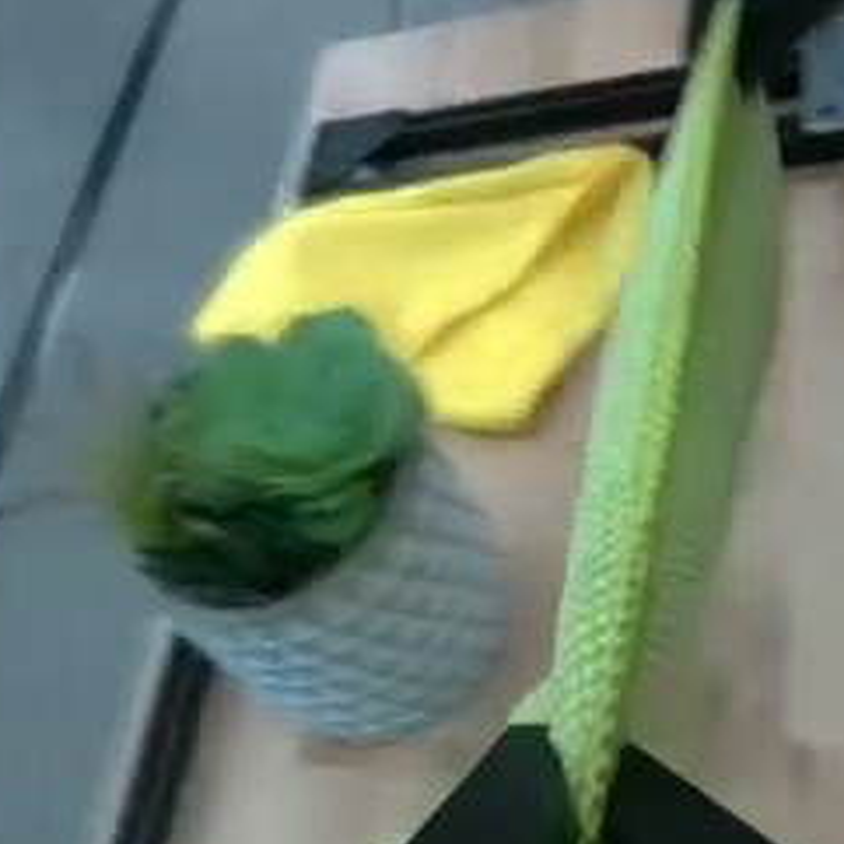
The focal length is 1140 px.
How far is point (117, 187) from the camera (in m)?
2.269
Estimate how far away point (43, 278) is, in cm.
219.0
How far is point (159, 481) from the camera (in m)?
0.399
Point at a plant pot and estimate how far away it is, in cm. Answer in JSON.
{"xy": [362, 656], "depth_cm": 43.8}
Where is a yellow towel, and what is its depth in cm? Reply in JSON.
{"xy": [478, 257], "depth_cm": 60.5}
